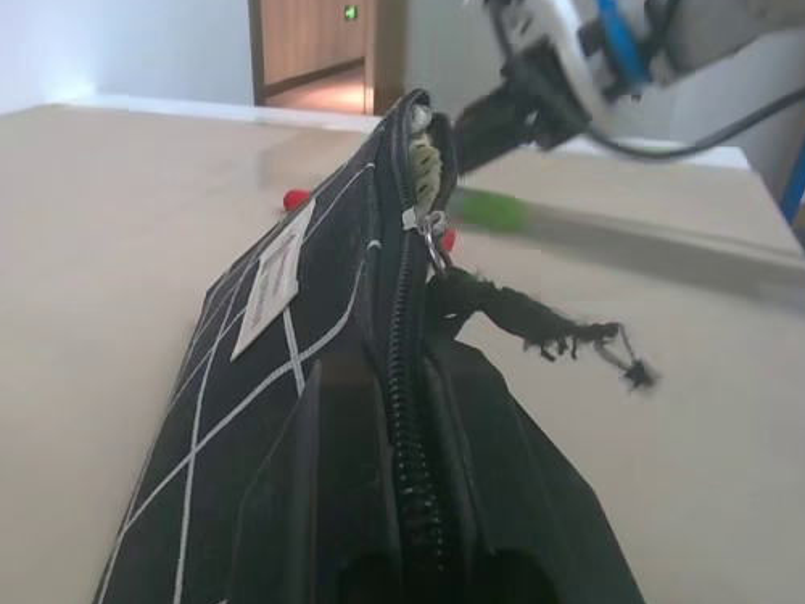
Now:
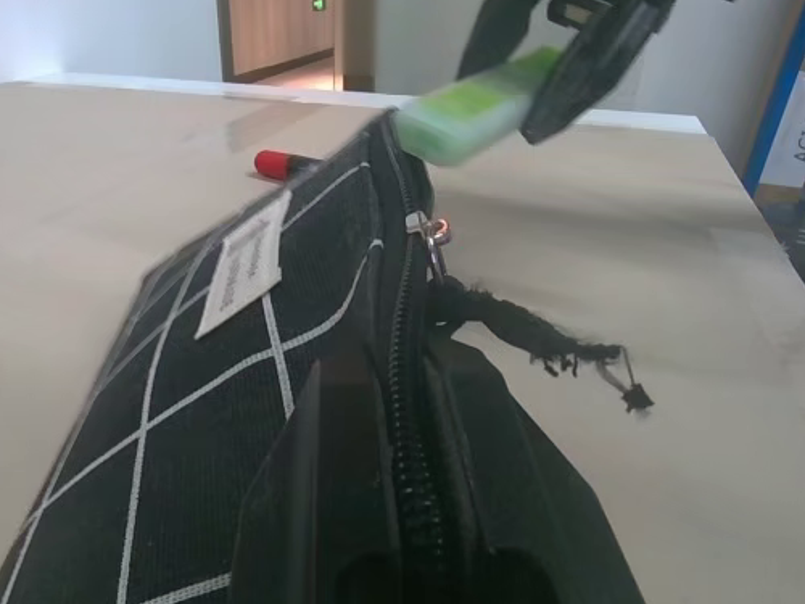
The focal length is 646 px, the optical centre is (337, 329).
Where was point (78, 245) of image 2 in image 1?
[108, 291]
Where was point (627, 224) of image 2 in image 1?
[668, 273]
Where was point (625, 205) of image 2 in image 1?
[666, 251]
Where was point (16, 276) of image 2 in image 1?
[47, 325]
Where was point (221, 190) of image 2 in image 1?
[251, 229]
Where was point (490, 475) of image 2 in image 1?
on the gripper
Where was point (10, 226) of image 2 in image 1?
[41, 267]
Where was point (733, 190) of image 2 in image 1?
[779, 234]
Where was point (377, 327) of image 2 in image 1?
on the gripper
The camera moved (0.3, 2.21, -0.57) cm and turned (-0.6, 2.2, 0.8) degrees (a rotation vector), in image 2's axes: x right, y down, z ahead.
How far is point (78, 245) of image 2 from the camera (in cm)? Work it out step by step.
Same point in image 1: (108, 291)
Lens distortion: small
Corrected for the turn = (108, 291) rotated by (0.6, -2.2, -0.8) degrees = (79, 287)
Shift in y = 287 - 245 = 42 px
Pixels from centre = 287 - 329 = -42 px
Depth = (focal length * move down - pixels from centre * move ahead) / shift = (646 * 2.21 - (-42) * (-0.57)) / 42 = (1427.66 - 23.94) / 42 = 1403.72 / 42 = 33.4 cm
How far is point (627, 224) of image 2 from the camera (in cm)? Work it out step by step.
Same point in image 1: (668, 273)
Lens distortion: small
Corrected for the turn = (668, 273) rotated by (0.6, -2.2, -0.8) degrees = (637, 263)
Shift in y = 263 - 224 = 39 px
Pixels from centre = 263 - 329 = -66 px
Depth = (focal length * move down - pixels from centre * move ahead) / shift = (646 * 2.21 - (-66) * (-0.57)) / 39 = (1427.66 - 37.62) / 39 = 1390.04 / 39 = 35.6 cm
